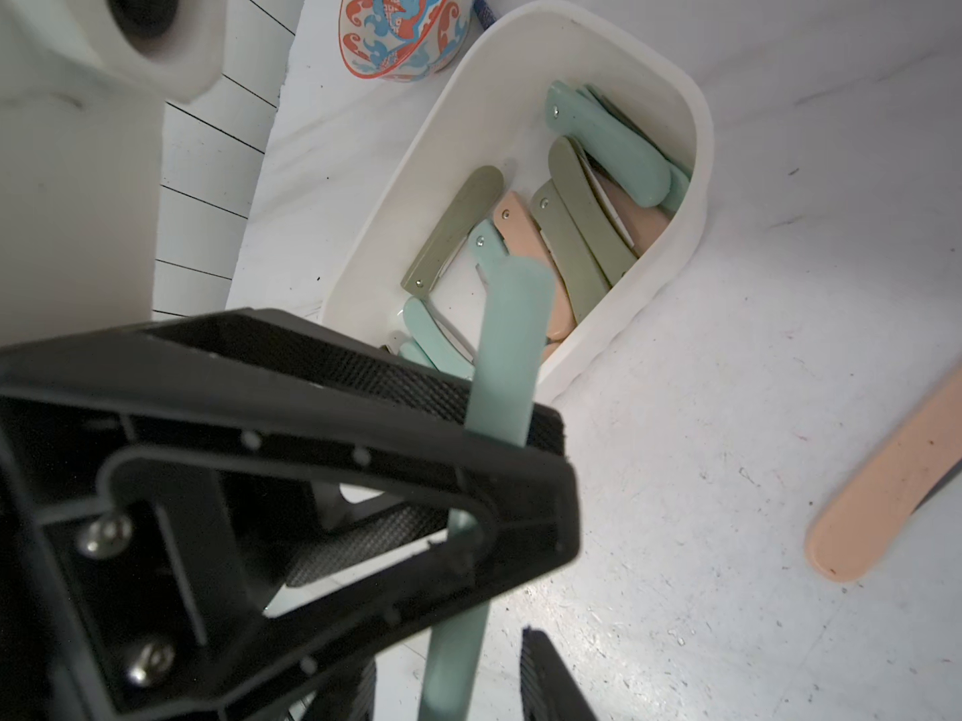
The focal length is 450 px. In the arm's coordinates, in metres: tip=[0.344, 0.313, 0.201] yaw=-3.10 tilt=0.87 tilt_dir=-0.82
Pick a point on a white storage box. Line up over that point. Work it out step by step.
White storage box: pixel (549, 43)
Spot straight below the gripper: (446, 659)
Offset right in the image ≈ -0.026 m (measured in the arm's xy plane; from this camera angle, the point appears right of the landing spot)
Offset up in the image ≈ 0.254 m
Image right, in the arm's axes = (cos(yaw), sin(yaw)) = (cos(-3.10), sin(-3.10)) = (-0.999, -0.042)
Image up, in the arm's axes = (-sin(yaw), cos(yaw)) = (0.042, -0.999)
Move = offset right · image right + offset up · image up = -0.026 · (-0.999, -0.042) + 0.254 · (0.042, -0.999) = (0.037, -0.253) m
Goal = tip + move = (0.344, 0.313) + (0.037, -0.253) = (0.381, 0.060) m
Length of the move = √(0.037² + (-0.253)²) = 0.256 m
Lined up to begin with (within 0.02 m)? 0.256 ≥ 0.02, so no
